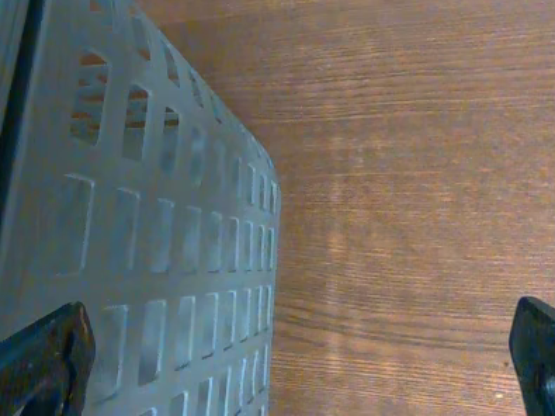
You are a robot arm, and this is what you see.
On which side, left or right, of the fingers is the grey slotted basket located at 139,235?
left
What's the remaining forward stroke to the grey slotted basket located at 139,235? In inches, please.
2.3 inches
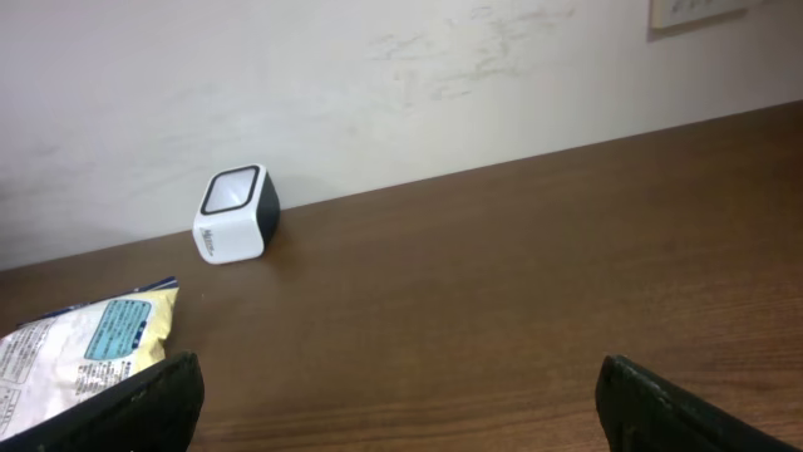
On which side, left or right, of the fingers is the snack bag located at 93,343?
left
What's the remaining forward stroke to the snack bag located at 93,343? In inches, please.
7.4 inches
